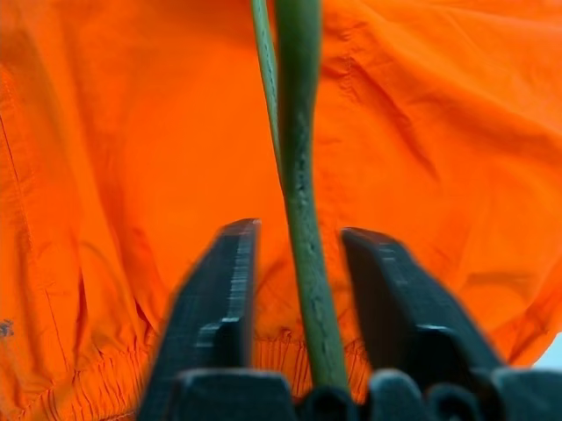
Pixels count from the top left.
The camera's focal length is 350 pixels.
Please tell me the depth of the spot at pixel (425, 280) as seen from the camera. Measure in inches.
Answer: 2.7 in
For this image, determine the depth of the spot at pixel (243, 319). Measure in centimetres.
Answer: 6.1 cm
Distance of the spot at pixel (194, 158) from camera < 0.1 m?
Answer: no
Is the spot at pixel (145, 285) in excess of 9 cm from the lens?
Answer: yes
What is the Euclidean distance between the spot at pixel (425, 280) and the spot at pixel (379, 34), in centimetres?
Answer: 15.8 cm
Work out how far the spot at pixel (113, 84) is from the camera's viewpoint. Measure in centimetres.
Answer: 17.9 cm
